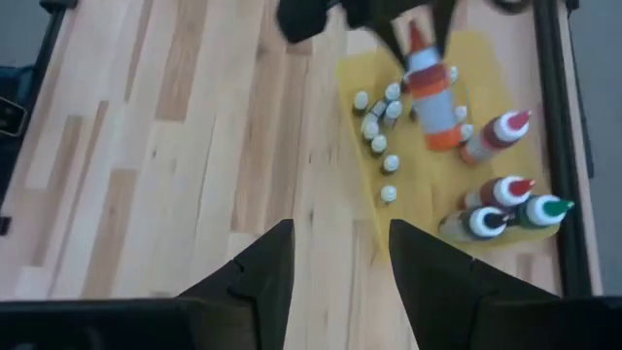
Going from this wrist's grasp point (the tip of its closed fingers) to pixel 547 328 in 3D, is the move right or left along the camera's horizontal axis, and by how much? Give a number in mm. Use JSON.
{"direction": "right", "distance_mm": 22}

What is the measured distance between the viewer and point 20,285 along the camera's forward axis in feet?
1.313

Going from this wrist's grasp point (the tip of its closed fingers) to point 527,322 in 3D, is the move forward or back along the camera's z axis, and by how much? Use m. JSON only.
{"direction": "back", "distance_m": 0.062}

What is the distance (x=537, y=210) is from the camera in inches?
11.57

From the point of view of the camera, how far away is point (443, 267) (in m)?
0.070

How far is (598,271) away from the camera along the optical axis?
0.373 metres

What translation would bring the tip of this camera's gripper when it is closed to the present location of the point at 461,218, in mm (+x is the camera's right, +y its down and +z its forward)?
(146, 25, 221)

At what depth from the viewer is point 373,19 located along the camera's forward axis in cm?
23.2

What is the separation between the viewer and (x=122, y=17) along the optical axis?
1.616 ft

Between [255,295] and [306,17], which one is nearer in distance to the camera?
[255,295]

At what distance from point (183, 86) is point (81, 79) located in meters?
0.160

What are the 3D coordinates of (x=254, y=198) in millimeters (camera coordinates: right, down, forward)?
(-75, 28, 412)

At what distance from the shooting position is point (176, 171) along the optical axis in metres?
0.426

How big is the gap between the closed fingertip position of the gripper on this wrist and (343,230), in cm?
29.3

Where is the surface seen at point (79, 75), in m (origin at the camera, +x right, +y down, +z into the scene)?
(-0.351, -0.153, 0.471)

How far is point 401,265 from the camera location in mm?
93

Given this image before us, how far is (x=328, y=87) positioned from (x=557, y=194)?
1.058 ft

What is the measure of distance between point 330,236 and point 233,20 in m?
0.355

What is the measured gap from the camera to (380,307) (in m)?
0.373

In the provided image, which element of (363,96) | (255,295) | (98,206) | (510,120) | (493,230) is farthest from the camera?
(98,206)

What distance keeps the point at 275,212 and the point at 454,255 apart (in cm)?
34.1

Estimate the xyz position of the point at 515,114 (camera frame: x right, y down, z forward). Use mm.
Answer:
(206, -64, 318)

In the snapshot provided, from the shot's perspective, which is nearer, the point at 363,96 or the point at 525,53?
the point at 363,96

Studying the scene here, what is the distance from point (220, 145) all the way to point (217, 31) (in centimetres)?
18.4

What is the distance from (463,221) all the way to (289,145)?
23.1 centimetres

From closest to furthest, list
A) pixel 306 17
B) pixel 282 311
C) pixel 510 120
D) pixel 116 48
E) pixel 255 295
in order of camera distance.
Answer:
pixel 255 295 < pixel 282 311 < pixel 306 17 < pixel 510 120 < pixel 116 48

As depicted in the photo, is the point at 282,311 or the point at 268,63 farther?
the point at 268,63
